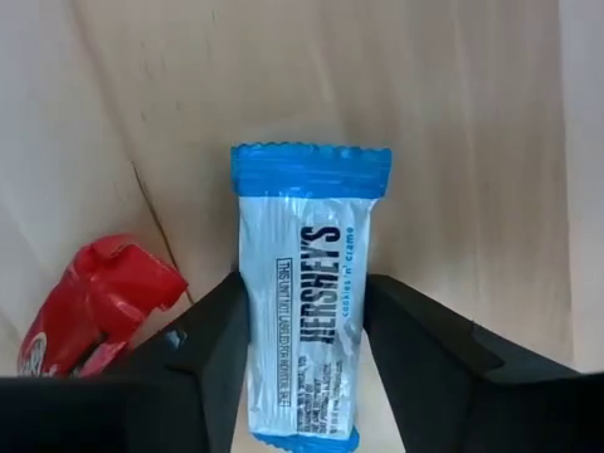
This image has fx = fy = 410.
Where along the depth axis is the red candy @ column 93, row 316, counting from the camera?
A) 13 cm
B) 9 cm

B

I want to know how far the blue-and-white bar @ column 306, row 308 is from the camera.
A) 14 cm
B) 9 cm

B

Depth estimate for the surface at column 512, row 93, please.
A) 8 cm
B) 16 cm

A

